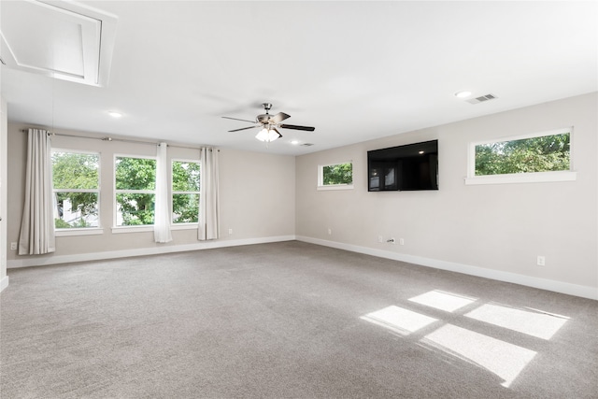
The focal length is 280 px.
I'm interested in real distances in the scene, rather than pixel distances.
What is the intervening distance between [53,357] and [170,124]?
380 cm

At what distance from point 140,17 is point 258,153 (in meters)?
5.79

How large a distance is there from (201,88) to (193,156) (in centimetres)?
372

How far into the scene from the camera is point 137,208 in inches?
241

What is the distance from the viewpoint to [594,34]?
7.22 feet

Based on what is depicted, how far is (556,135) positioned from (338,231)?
4.43m

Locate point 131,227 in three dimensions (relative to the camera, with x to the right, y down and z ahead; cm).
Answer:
(-362, 61, 596)

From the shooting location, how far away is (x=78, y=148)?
544 centimetres

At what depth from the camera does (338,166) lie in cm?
717

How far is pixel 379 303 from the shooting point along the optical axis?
3.27 m

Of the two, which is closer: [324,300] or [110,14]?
[110,14]

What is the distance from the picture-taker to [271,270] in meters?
4.78

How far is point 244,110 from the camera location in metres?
4.11

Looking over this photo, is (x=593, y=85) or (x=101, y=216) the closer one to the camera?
(x=593, y=85)

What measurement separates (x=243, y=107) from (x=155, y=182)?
3467mm

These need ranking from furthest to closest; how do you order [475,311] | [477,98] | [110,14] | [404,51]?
[477,98] > [475,311] > [404,51] > [110,14]

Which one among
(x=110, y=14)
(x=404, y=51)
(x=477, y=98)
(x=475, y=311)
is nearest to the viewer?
(x=110, y=14)

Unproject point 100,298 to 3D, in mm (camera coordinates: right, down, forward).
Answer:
(-2464, 1229, 3422)

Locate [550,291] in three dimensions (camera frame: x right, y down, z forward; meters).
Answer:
(3.35, 1.22, 3.67)

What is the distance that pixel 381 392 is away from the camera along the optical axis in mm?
1759

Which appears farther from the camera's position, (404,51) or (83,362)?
(404,51)

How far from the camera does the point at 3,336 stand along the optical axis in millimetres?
2434

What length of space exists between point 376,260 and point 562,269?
108 inches
